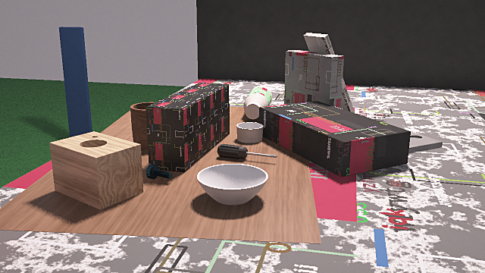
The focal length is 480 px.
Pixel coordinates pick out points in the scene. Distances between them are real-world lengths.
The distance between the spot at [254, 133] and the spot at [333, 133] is 15.9 cm.
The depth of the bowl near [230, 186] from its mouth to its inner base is 2.6 cm.
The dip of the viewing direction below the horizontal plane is 16 degrees.
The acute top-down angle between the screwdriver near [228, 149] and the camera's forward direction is 71 degrees.
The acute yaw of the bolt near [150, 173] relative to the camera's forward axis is 58 degrees.
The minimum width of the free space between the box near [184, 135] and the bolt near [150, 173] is 2.2 cm.
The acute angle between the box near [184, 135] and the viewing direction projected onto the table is 16 degrees.
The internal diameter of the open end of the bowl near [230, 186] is 8.0 cm.
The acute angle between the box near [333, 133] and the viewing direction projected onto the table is 27 degrees.
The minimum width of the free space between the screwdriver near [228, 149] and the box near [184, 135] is 2.1 cm.
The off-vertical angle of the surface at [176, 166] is 0 degrees.
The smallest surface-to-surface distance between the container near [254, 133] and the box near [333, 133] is 0.5 cm.
